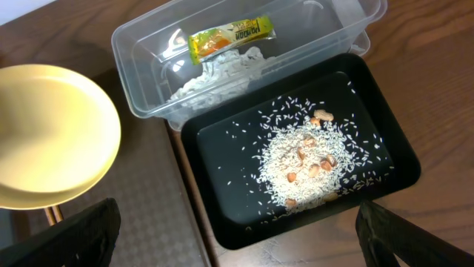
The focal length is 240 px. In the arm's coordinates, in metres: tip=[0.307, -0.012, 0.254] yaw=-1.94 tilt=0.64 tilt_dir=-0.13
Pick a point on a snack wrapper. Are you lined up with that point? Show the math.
Snack wrapper: pixel (212, 41)
Going straight down, the gripper lands at: (266, 190)
Error right in the image ≈ -0.077 m
Error up in the image ≈ 0.221 m
Image right, in the arm's axes = (cos(yaw), sin(yaw)) = (cos(-1.94), sin(-1.94)) = (-0.361, -0.933)
Image up, in the arm's axes = (-sin(yaw), cos(yaw)) = (0.933, -0.361)
Move = error right * image right + error up * image up = -0.077 * (-0.361, -0.933) + 0.221 * (0.933, -0.361) = (0.234, -0.008) m
New position = tip + move = (0.307, -0.012) + (0.234, -0.008) = (0.541, -0.020) m
Distance to move = sqrt(0.234^2 + (-0.008)^2) = 0.234 m
Lined up (within 0.02 m)? 0.234 >= 0.02, so no
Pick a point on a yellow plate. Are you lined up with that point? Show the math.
Yellow plate: pixel (60, 122)
Going straight down, the gripper lands at: (266, 190)
Error right in the image ≈ -0.299 m
Error up in the image ≈ 0.093 m
Image right, in the arm's axes = (cos(yaw), sin(yaw)) = (cos(-1.94), sin(-1.94)) = (-0.361, -0.933)
Image up, in the arm's axes = (-sin(yaw), cos(yaw)) = (0.933, -0.361)
Move = error right * image right + error up * image up = -0.299 * (-0.361, -0.933) + 0.093 * (0.933, -0.361) = (0.195, 0.245) m
New position = tip + move = (0.307, -0.012) + (0.195, 0.245) = (0.502, 0.233) m
Distance to move = sqrt(0.195^2 + 0.245^2) = 0.313 m
Lined up (within 0.02 m)? 0.313 >= 0.02, so no
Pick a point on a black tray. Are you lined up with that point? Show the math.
Black tray: pixel (326, 81)
Going straight down, the gripper lands at: (266, 190)
Error right in the image ≈ 0.092 m
Error up in the image ≈ 0.159 m
Image right, in the arm's axes = (cos(yaw), sin(yaw)) = (cos(-1.94), sin(-1.94)) = (-0.361, -0.933)
Image up, in the arm's axes = (-sin(yaw), cos(yaw)) = (0.933, -0.361)
Move = error right * image right + error up * image up = 0.092 * (-0.361, -0.933) + 0.159 * (0.933, -0.361) = (0.115, -0.143) m
New position = tip + move = (0.307, -0.012) + (0.115, -0.143) = (0.422, -0.155) m
Distance to move = sqrt(0.115^2 + (-0.143)^2) = 0.184 m
Lined up (within 0.02 m)? 0.184 >= 0.02, so no
